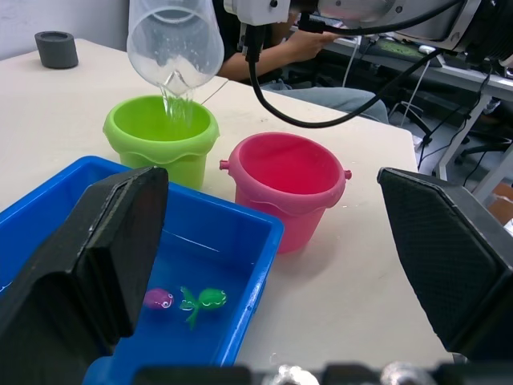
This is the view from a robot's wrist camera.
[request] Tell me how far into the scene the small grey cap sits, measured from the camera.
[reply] around 59 cm
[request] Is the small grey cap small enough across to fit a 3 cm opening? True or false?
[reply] false
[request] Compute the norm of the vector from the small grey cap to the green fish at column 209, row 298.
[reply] around 59 cm
